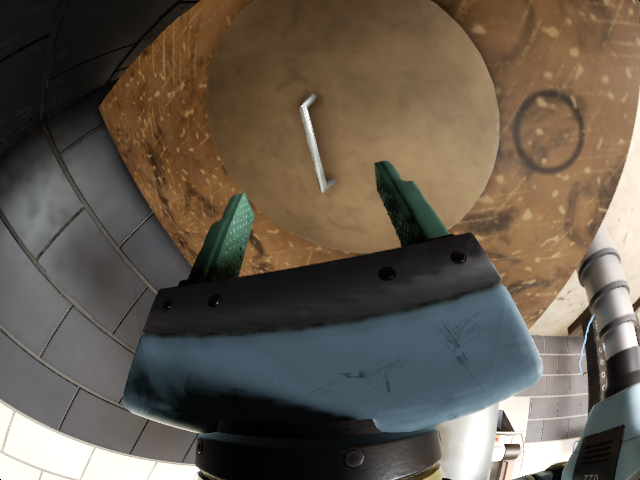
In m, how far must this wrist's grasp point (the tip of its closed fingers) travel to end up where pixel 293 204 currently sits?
0.145

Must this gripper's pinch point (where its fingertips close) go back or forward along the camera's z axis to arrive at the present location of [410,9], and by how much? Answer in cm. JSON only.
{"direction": "back", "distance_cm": 4.0}

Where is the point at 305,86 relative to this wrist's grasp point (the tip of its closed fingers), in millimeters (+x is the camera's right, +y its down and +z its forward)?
(-7, -102, 32)

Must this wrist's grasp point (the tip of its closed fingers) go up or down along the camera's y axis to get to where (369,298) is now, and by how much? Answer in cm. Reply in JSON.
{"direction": "down", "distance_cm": 4.6}

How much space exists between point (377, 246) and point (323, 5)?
26.7 cm

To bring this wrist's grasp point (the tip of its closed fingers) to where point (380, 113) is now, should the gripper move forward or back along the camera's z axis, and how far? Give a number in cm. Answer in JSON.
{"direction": "forward", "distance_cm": 2.6}

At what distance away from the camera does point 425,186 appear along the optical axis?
0.207 metres

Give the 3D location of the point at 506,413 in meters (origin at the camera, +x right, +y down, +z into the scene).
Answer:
(1.437, 1.336, 1.105)

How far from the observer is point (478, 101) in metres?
0.139

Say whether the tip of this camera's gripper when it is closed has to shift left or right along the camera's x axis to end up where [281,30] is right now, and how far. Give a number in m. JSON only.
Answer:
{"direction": "left", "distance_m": 0.027}

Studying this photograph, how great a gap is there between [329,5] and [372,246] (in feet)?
0.873

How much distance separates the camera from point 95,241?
16.67 inches

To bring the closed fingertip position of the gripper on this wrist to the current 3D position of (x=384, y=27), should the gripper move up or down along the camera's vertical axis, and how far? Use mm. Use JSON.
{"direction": "up", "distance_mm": 127}

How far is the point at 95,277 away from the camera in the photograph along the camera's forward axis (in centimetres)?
42.5

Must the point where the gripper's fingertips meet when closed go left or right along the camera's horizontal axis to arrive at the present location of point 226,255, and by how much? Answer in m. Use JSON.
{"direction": "left", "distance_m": 0.040}

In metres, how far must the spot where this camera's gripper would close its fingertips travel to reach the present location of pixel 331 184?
0.090

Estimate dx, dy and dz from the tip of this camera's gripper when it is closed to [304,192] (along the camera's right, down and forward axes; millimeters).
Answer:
(-12, -22, 121)

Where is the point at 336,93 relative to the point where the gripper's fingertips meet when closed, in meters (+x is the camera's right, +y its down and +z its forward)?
(0.020, -0.091, 0.027)

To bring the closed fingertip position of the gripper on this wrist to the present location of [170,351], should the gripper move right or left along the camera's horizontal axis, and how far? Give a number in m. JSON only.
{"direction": "left", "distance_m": 0.036}

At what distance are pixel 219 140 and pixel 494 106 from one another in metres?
0.301
